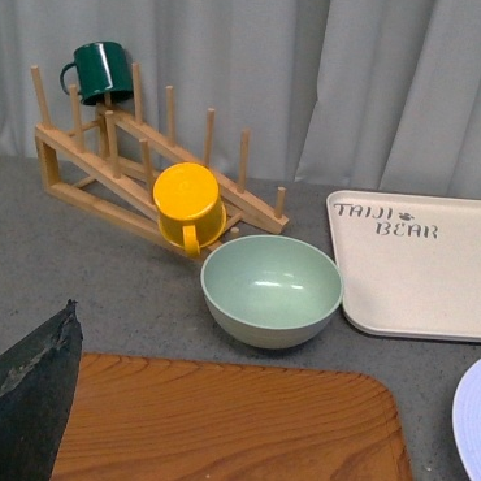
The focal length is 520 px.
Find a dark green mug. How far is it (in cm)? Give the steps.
Position in the image: (100, 69)
Edges: (93, 43), (98, 103)
Size in pixels = sqrt((98 - 93)^2 + (103 - 43)^2) = 60 px
Physical size: about 7.8 cm
Depth = focal length * physical size / size in pixels = 520 * 7.8 / 60 = 67.6 cm
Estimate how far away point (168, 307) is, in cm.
53.5
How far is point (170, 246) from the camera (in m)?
0.611
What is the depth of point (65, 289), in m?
0.551
